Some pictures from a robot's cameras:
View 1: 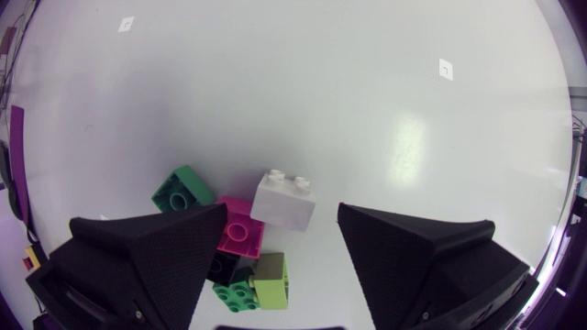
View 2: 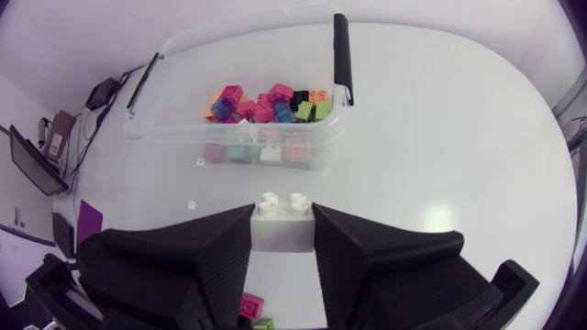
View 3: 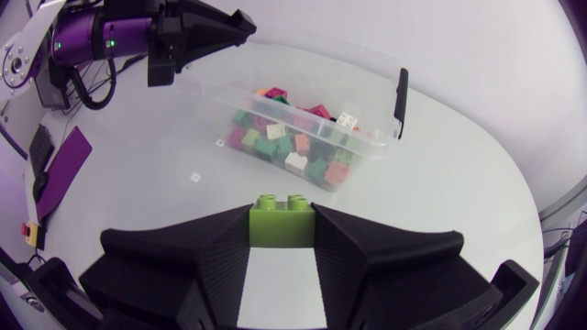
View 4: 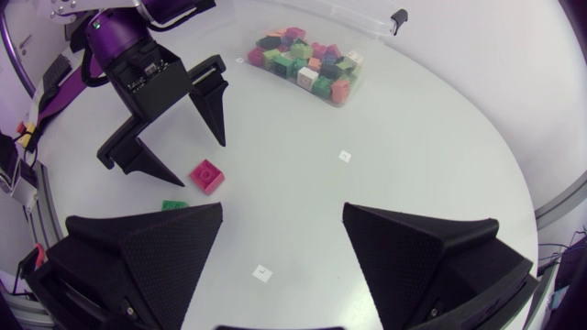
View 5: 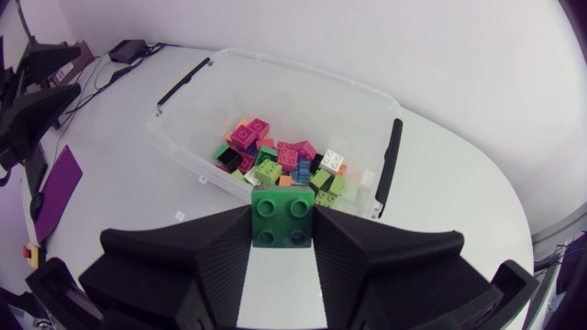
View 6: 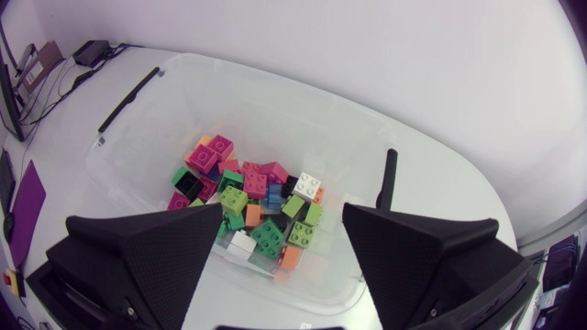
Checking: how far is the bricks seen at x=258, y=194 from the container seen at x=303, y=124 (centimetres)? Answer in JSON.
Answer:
{"result_cm": 11.5}
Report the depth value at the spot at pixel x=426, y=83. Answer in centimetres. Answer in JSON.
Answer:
{"result_cm": 35.2}
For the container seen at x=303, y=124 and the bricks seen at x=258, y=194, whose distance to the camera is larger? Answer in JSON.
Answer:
{"result": "bricks"}
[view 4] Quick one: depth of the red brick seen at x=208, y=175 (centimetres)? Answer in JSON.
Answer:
{"result_cm": 25.2}
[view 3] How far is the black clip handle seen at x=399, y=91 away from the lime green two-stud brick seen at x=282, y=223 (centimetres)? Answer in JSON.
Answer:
{"result_cm": 19.4}
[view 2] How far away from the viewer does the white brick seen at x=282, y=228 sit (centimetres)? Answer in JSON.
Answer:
{"result_cm": 9.6}
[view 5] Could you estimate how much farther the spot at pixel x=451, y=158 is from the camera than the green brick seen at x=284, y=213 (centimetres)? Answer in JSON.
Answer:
{"result_cm": 28.3}
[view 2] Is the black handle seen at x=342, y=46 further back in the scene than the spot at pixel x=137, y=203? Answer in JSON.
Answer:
{"result": false}
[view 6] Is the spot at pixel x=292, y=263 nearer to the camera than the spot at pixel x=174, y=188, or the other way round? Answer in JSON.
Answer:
{"result": "spot at pixel x=292, y=263"}
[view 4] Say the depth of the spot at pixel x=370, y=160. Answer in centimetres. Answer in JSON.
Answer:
{"result_cm": 29.6}
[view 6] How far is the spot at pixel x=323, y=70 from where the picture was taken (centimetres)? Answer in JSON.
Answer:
{"result_cm": 44.0}
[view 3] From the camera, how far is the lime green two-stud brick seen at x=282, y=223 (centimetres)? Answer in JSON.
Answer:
{"result_cm": 9.4}
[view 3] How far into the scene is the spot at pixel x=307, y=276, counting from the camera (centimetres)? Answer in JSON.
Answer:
{"result_cm": 26.1}
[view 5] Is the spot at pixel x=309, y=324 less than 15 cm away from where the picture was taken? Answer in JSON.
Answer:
{"result": false}
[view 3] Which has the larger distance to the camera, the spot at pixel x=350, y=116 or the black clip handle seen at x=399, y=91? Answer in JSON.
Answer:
{"result": "spot at pixel x=350, y=116"}
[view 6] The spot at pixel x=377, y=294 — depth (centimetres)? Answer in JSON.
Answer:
{"result_cm": 7.1}
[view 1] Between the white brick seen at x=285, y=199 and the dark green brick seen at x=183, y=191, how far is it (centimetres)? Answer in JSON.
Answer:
{"result_cm": 6.6}
